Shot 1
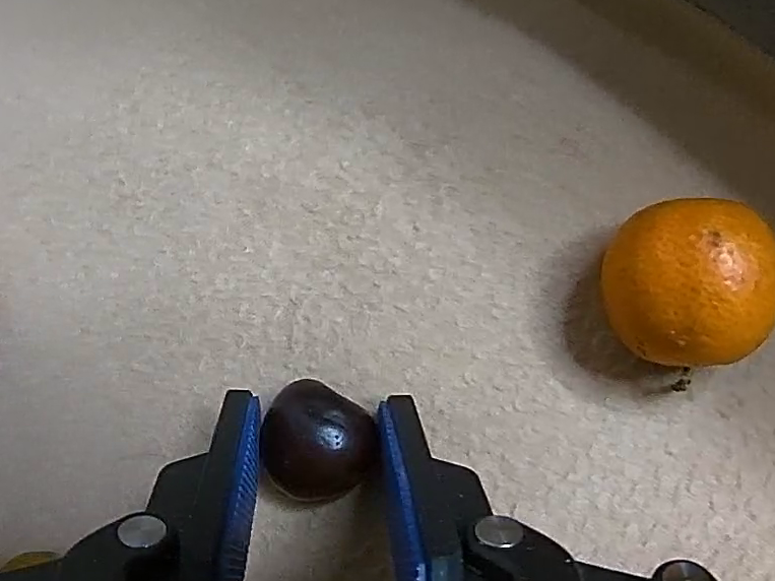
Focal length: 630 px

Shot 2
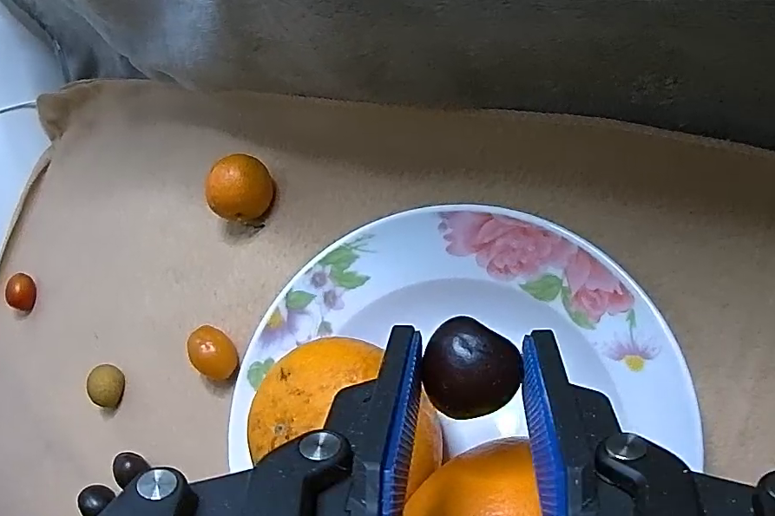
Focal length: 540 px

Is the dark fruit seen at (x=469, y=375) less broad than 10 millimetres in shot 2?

Nope

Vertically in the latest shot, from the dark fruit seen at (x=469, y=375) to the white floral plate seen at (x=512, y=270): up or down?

Up

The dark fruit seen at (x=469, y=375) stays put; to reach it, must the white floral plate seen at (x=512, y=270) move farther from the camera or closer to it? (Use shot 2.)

Closer

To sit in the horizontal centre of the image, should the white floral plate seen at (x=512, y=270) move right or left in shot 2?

Left

